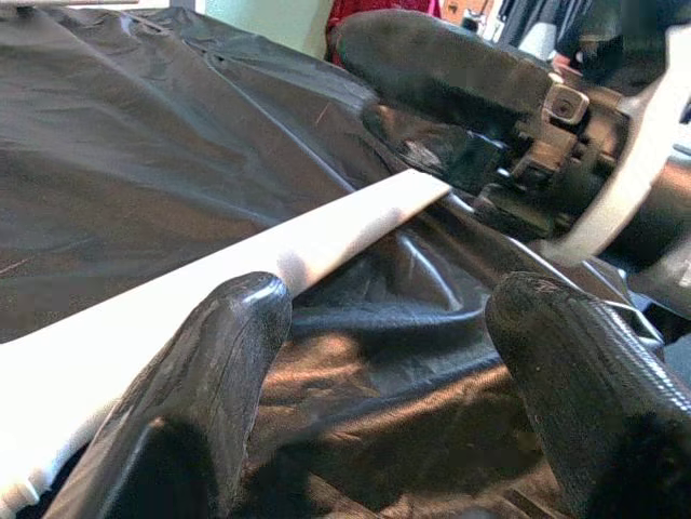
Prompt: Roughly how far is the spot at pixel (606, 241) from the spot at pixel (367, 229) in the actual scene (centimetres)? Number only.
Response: 11.8

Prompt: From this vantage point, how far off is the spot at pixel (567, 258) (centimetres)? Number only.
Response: 15.3

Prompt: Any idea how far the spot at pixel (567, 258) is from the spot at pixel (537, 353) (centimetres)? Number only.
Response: 8.5

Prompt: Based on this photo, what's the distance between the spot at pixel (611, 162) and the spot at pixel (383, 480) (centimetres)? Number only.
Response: 12.2

